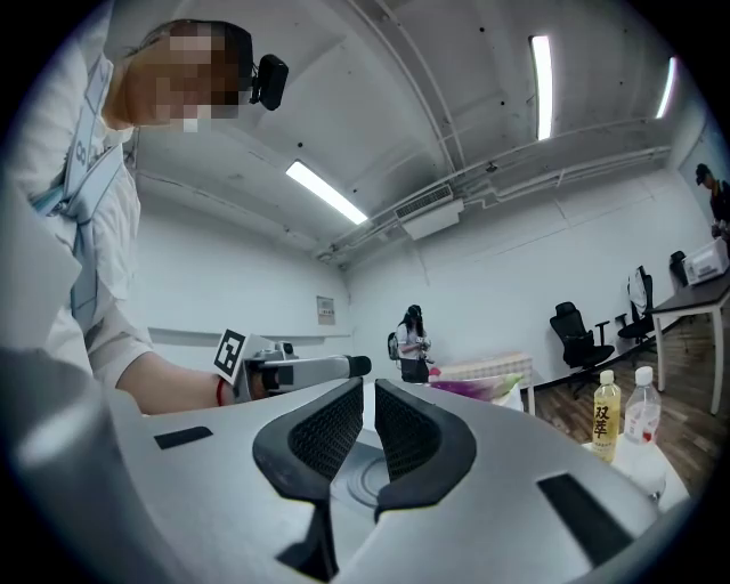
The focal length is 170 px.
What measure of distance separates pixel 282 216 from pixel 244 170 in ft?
2.817

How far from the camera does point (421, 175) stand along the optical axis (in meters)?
2.263

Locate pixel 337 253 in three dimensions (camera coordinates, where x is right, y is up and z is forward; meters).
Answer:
(-0.563, 0.779, 3.275)

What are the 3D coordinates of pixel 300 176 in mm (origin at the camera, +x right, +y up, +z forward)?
(-661, 1190, 1484)

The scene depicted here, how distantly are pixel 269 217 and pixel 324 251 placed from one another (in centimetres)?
113.5

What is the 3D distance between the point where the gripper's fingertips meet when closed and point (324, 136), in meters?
2.431

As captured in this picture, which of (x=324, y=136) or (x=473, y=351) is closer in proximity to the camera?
(x=324, y=136)

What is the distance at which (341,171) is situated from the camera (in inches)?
81.15

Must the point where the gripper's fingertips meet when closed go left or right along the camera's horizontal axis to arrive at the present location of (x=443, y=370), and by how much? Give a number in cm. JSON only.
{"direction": "right", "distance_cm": 81.2}

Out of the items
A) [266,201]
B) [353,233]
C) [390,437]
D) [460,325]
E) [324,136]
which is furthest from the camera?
[353,233]

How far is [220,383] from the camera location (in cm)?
16.6

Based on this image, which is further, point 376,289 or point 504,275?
point 376,289

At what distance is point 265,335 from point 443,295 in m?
2.782

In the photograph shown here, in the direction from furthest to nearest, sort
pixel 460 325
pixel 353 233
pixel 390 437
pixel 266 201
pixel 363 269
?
pixel 363 269
pixel 353 233
pixel 460 325
pixel 266 201
pixel 390 437

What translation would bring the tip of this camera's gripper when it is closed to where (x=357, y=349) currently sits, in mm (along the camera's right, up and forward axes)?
(-167, -1100, 3351)

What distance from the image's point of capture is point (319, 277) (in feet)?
10.841

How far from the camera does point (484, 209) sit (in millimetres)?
2440

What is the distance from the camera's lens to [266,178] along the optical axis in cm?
180.8

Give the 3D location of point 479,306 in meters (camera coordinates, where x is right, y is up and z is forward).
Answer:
(1.740, -0.191, 2.362)

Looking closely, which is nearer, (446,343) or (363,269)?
(446,343)

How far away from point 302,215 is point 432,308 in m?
2.641

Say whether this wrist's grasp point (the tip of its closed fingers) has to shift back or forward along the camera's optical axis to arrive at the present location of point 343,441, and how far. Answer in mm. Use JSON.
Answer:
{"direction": "back", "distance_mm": 33}

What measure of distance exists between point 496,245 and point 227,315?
396.8cm

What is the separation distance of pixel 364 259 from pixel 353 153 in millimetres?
2149

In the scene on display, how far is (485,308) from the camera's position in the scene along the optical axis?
2308 millimetres

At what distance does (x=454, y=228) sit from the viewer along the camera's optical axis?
2.722 m

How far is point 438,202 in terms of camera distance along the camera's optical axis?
7.148 ft
